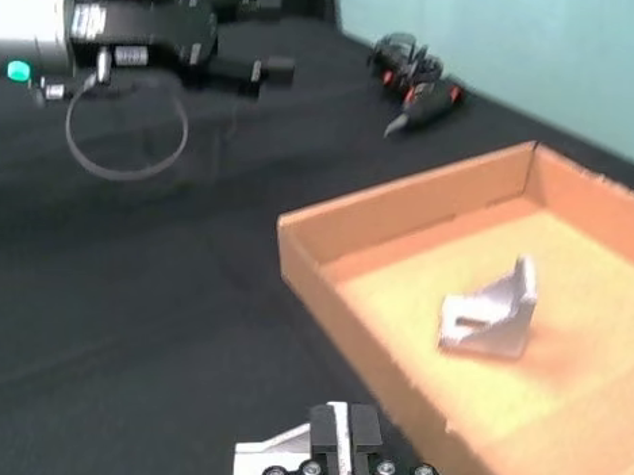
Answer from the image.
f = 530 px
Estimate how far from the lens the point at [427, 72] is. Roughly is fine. 52 cm
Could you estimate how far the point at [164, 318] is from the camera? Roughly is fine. 30 cm
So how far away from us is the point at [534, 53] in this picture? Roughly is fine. 84 cm
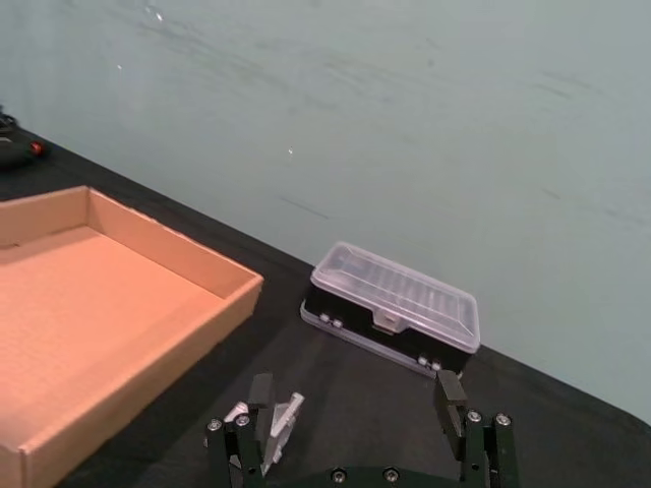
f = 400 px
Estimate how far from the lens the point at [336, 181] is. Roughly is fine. 72 cm
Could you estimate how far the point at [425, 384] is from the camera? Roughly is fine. 34 cm
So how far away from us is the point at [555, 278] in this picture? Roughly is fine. 64 cm
